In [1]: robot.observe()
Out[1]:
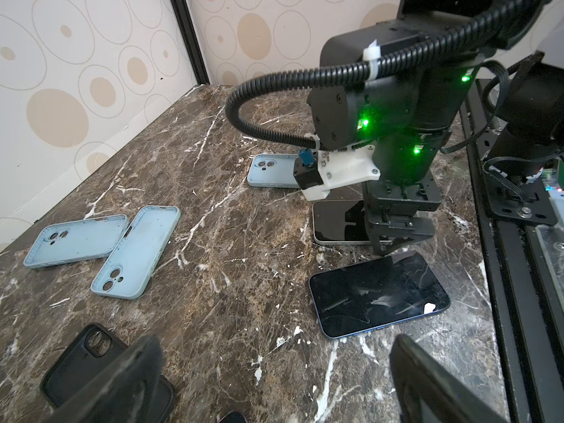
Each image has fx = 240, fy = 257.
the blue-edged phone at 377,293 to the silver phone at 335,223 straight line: 10.6 cm.
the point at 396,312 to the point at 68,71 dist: 69.7 cm.
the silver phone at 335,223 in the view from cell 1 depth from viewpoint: 34.7 cm.
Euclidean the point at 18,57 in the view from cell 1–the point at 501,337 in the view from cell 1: 78.7 cm.
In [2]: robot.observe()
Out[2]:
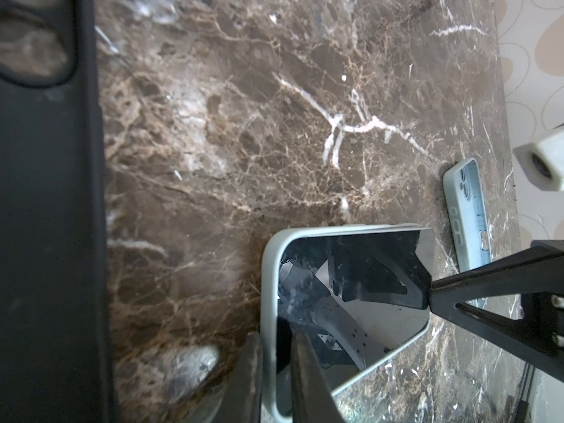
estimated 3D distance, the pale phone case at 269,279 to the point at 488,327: 16.1 cm.
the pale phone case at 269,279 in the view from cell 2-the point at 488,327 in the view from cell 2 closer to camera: The pale phone case at 269,279 in the view from cell 2.
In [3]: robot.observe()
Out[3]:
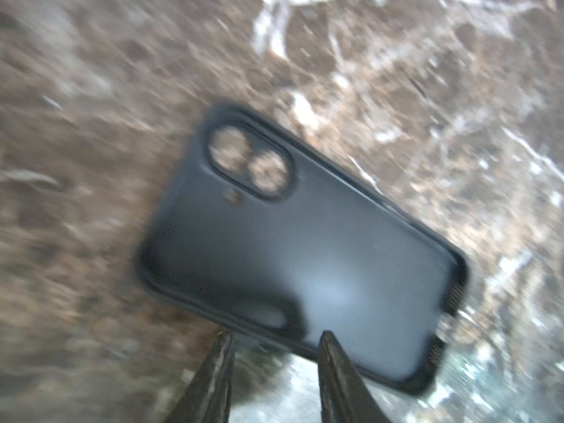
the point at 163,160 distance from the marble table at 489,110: 18.1 cm.
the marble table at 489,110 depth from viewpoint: 14.4 cm.
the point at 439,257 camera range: 13.1 cm.
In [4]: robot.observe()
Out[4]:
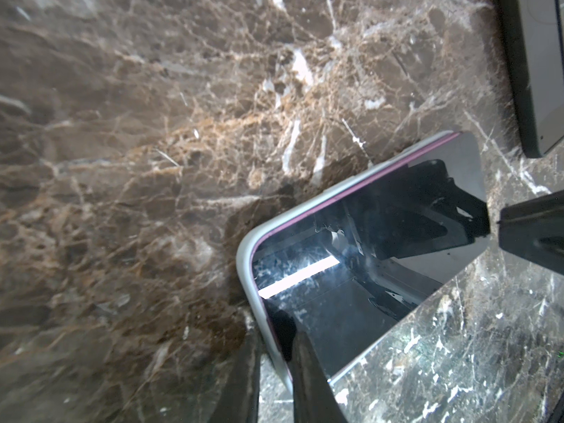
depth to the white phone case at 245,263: 8.6 cm.
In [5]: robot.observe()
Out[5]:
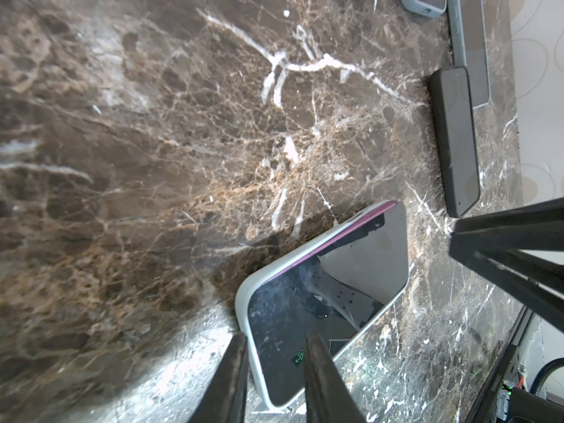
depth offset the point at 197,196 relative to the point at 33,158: 3.2 cm.
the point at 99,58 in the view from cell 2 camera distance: 7.1 cm.
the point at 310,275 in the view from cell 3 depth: 10.9 cm.
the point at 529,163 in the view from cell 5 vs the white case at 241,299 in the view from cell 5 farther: The point at 529,163 in the view from cell 5.
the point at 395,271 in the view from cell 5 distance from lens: 18.6 cm.
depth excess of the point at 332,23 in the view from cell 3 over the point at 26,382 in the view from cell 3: 3.6 cm.
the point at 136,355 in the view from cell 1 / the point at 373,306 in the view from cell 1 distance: 24.6 cm.
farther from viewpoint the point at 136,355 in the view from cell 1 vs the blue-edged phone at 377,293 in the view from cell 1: The blue-edged phone at 377,293 in the view from cell 1.
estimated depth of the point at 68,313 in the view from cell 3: 8.1 cm.
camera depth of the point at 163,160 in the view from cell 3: 9.1 cm.
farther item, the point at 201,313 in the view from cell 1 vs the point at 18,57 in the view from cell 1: The point at 18,57 in the view from cell 1.
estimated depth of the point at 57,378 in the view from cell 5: 8.3 cm.
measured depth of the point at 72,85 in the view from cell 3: 8.2 cm.
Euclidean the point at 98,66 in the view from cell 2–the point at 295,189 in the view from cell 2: 8.5 cm.
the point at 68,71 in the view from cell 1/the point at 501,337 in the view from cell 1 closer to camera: The point at 501,337 in the view from cell 1.
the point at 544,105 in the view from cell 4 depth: 20.0 cm.
